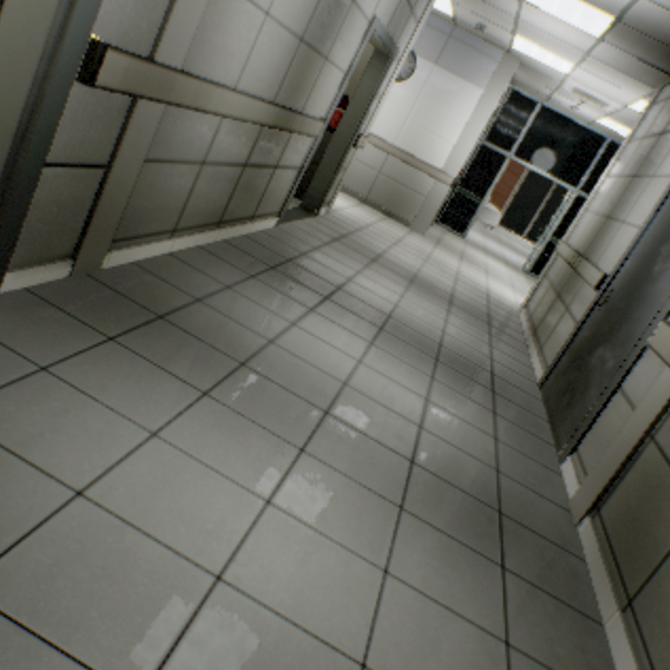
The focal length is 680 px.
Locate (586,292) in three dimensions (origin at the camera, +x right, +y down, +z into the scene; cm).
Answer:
(238, -40, 645)

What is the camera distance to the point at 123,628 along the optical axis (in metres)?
1.72

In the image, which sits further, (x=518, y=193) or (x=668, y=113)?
(x=518, y=193)

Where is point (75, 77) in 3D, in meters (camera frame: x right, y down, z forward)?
(-1.01, -1.00, 2.62)

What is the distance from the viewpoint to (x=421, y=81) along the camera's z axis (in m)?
11.6

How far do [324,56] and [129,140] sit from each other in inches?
108

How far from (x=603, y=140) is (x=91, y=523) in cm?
1454

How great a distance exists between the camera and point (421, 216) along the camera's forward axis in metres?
12.1

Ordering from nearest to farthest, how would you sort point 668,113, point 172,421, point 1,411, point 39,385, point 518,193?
point 1,411, point 39,385, point 172,421, point 668,113, point 518,193

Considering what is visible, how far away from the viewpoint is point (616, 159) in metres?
8.61

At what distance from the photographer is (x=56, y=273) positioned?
330 cm

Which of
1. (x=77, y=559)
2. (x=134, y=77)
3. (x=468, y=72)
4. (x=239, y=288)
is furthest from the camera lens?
(x=468, y=72)

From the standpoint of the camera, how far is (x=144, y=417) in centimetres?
262

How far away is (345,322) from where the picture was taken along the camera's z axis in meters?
5.06

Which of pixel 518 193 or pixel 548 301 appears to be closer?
pixel 548 301

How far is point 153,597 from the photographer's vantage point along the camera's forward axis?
1.85 metres

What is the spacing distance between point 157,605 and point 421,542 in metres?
1.27

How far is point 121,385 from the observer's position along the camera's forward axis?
9.02 ft

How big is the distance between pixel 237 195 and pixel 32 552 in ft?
12.8

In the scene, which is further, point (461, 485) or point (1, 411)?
point (461, 485)

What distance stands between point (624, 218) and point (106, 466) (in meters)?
5.84

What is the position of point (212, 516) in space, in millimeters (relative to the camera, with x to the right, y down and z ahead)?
(-416, 614, 2283)

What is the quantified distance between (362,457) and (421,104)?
970cm
